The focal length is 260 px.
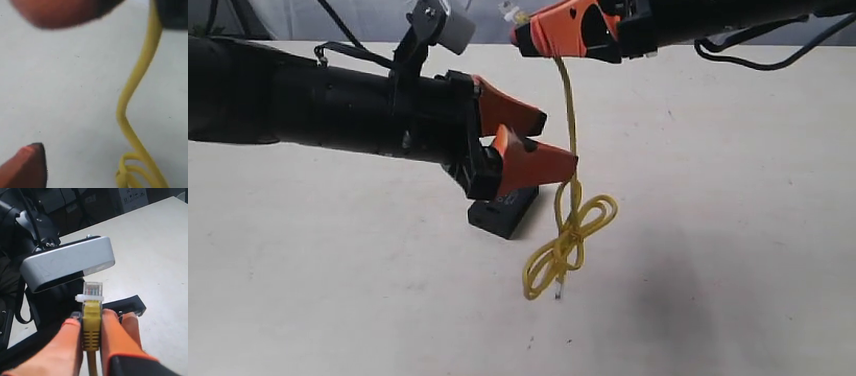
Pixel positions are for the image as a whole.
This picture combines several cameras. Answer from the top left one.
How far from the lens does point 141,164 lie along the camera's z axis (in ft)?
1.091

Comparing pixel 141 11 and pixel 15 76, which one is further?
pixel 141 11

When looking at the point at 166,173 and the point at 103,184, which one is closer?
the point at 103,184

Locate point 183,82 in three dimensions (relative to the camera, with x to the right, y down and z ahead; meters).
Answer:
(0.167, -0.022, 0.482)

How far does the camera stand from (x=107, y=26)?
57.5 cm

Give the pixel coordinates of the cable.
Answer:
(128, 90)

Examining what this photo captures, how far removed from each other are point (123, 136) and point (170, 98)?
0.418 feet

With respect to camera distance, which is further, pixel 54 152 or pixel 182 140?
pixel 182 140

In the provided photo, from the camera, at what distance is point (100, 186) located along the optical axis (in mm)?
305

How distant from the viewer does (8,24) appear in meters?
0.511

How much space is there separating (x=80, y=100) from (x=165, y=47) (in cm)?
26.1

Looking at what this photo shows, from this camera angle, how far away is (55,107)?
38.2 centimetres

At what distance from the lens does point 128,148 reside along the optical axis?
1.147 ft

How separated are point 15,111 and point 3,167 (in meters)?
0.280

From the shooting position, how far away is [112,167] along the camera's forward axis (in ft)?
1.071

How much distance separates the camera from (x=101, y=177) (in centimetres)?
31.4

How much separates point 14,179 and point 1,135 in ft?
0.859

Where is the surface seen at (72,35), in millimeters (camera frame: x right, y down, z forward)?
(-41, -114, 524)
